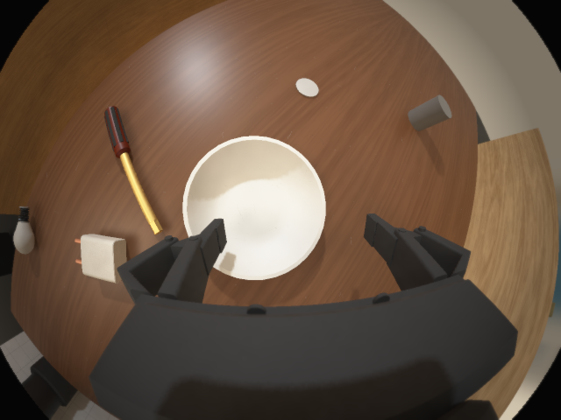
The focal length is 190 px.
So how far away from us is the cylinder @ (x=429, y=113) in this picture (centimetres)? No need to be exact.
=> 18 cm
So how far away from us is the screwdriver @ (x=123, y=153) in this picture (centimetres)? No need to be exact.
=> 12 cm
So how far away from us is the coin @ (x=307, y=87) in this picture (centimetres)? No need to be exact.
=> 18 cm
